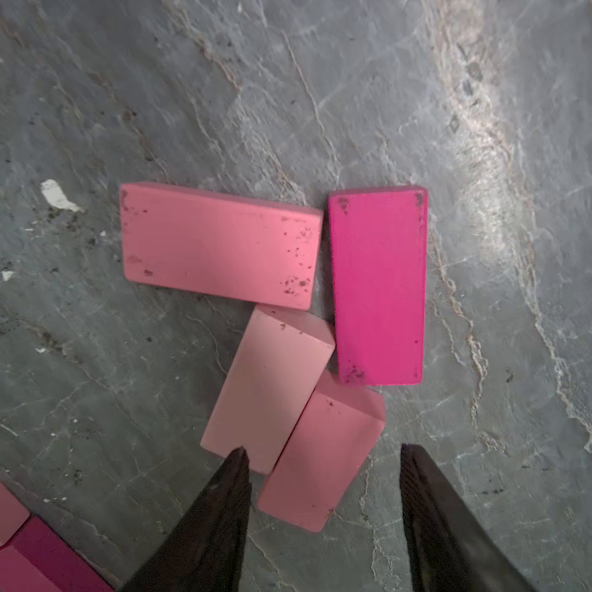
**In the image from the wrist camera, what shift lines the gripper up on the pale pink block at (269, 390), in millimetres?**
The offset is 21 mm to the left and 2 mm up.

**does the gripper need to shift left to line up with the magenta block at (376, 287)**
No.

**I need to point straight at the mid-pink block at (314, 476). How much left/right, how much up/down, in millimetres?**
4 mm to the left and 34 mm down, then it's aligned.

**For the gripper to line up with the magenta block at (376, 287), what vertical move in the gripper's own frame is needed, in millimetres?**
Jog 41 mm up.

**What is the projected distance from the fingertips to the pale pink block at (269, 390) along the approach direction, in millimetres?**
About 28 mm, forward only.

**Project the fingertip-to-magenta block at (376, 287) vector onto the approach axis: how long is it, in millimetres?**
28 mm forward.

**In the direction the fingers point, how far is the mid-pink block at (314, 476) ahead of the jaws, in millimetres?**
Around 22 mm to go.

